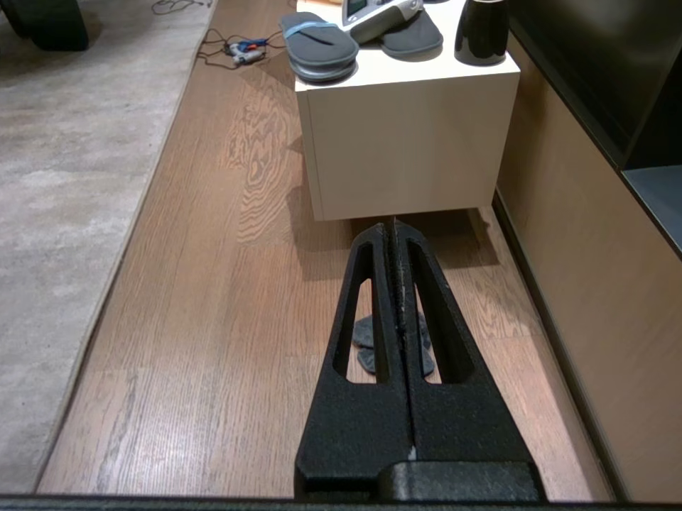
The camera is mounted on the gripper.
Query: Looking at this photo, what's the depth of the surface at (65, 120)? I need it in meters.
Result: Roughly 1.499 meters
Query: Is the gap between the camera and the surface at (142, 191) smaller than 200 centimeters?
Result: Yes
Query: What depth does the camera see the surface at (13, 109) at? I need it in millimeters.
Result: Roughly 1568 millimeters
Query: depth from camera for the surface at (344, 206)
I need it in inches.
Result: Roughly 36.9 inches
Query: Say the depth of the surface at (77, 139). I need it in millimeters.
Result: Roughly 1422 millimeters
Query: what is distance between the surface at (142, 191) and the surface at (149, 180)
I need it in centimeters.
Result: Roughly 4.4 centimeters
